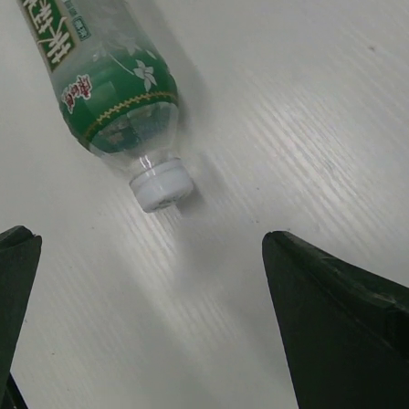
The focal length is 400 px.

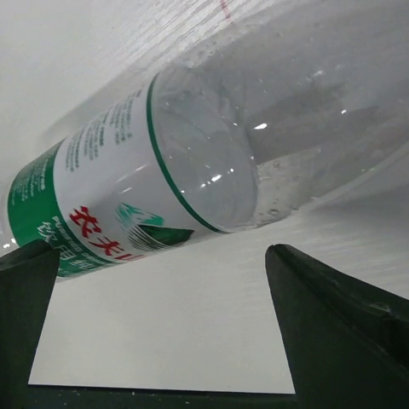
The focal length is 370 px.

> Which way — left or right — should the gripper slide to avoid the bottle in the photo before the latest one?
Right.
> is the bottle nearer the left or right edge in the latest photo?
Right.
